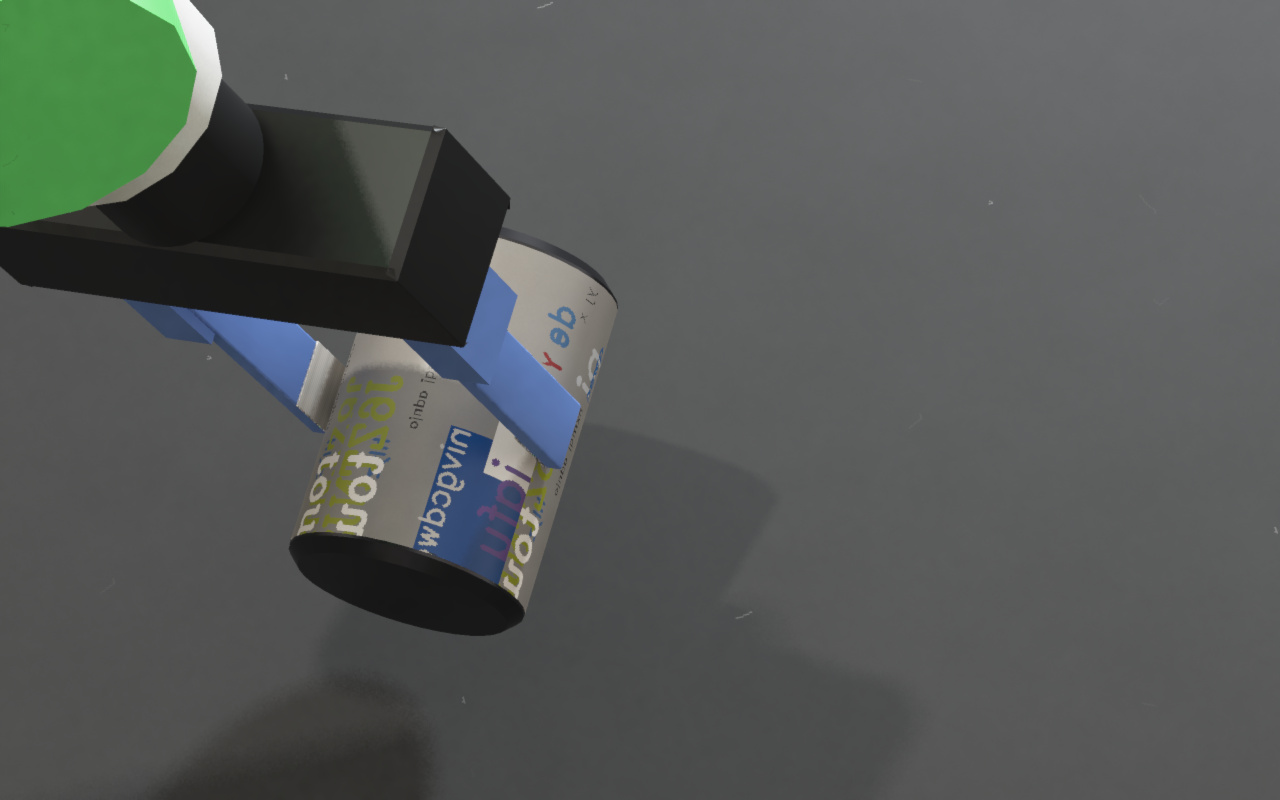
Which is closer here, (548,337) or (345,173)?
(345,173)

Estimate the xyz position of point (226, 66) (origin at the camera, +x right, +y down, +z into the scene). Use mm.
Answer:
(-140, -113, 1912)

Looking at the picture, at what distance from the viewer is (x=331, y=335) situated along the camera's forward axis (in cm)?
184.1

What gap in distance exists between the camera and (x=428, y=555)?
1.662 metres

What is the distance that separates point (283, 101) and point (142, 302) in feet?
0.923

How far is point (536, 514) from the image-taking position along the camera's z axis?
1.686m

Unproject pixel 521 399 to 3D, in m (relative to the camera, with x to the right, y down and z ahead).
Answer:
(-0.035, 0.000, 1.654)

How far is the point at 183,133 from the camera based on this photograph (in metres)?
1.488

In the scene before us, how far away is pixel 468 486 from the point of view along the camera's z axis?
5.478 ft

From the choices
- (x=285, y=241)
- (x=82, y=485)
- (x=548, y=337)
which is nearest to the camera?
(x=285, y=241)

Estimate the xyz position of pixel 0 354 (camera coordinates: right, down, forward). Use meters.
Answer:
(-0.208, -0.015, 1.836)

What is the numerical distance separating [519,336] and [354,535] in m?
0.079

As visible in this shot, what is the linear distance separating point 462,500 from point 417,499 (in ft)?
0.044

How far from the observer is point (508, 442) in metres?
1.678

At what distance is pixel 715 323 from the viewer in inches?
72.57

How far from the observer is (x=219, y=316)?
1.652 metres

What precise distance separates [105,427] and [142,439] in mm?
13

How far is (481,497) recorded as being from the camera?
5.482ft

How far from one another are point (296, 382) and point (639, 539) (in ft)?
0.482

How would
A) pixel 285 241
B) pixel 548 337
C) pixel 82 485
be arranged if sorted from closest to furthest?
1. pixel 285 241
2. pixel 548 337
3. pixel 82 485

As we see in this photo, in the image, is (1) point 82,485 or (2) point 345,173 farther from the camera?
(1) point 82,485

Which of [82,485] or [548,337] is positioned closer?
[548,337]

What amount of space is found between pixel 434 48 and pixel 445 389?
26.8cm
